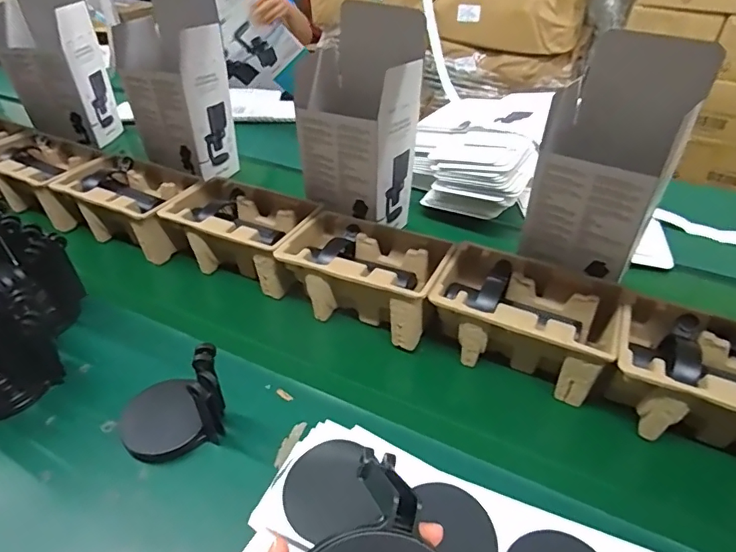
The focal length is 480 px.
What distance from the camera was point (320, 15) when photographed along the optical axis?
2.04 metres

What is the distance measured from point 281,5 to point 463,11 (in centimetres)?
69.0

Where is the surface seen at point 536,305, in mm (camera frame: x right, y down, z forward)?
(222, 38, 638)

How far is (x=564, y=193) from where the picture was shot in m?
0.68

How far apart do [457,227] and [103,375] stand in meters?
0.66

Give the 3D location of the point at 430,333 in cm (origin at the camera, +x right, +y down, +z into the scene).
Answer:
(9.0, 8.3, 69.3)

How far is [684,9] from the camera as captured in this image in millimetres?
1446

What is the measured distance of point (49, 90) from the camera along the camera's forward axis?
3.678 feet

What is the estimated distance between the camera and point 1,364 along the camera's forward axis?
22.52 inches

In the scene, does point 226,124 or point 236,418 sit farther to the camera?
point 226,124

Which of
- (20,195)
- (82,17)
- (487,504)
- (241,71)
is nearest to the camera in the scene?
(487,504)

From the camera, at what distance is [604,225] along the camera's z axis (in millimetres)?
666

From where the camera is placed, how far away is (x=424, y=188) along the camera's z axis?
38.42 inches

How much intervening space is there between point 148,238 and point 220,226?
15.3cm

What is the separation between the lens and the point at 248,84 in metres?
1.64

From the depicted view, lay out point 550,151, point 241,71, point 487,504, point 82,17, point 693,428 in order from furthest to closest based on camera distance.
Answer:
point 241,71
point 82,17
point 550,151
point 693,428
point 487,504

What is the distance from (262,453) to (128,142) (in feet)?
3.44

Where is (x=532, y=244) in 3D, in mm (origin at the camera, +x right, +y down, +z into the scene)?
(251, -47, 738)

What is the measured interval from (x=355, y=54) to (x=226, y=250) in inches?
15.03

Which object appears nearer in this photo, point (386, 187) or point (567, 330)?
point (567, 330)

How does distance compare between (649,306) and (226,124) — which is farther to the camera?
(226,124)

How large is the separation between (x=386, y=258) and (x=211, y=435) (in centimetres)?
33.1

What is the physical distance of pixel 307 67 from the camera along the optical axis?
767 mm
